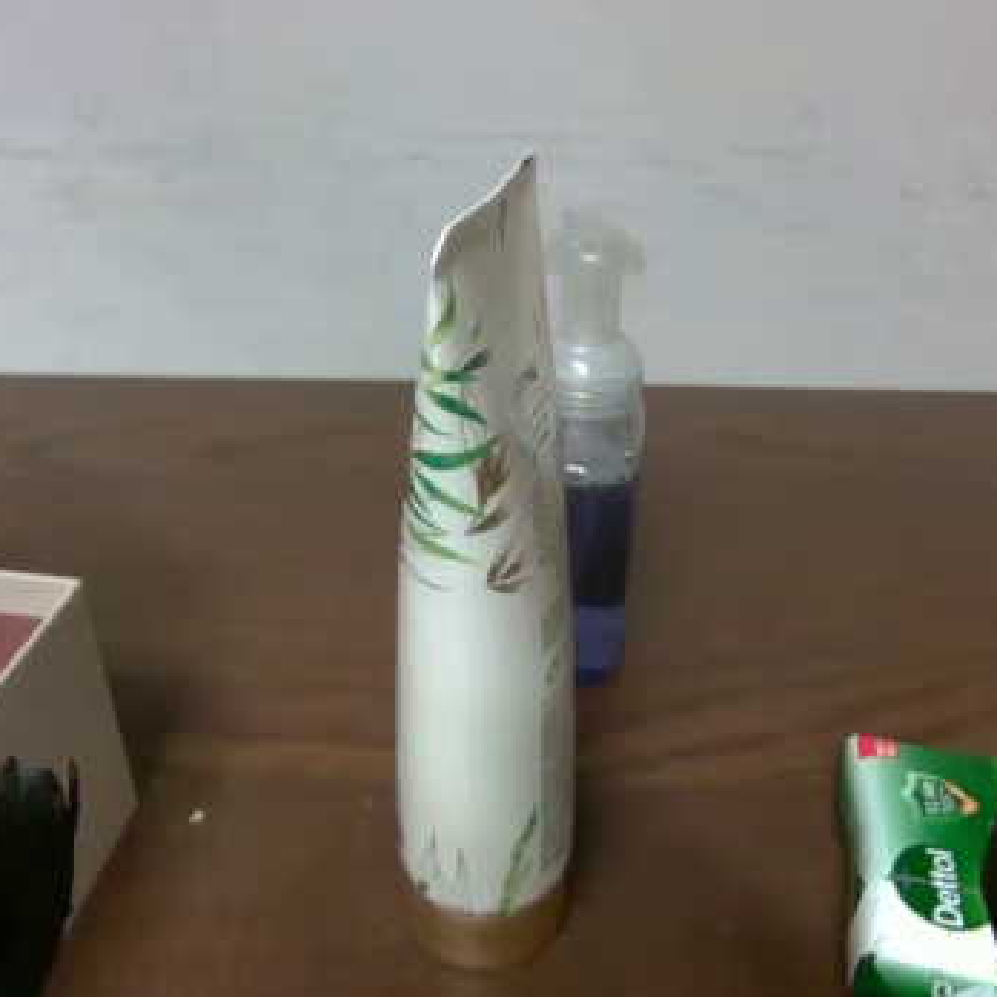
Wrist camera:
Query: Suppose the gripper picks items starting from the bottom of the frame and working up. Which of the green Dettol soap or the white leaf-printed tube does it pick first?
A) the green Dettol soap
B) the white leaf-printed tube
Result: A) the green Dettol soap
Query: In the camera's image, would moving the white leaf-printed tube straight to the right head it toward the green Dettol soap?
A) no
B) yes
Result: B) yes
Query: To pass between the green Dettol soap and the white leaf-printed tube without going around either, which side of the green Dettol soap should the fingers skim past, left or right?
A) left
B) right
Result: A) left
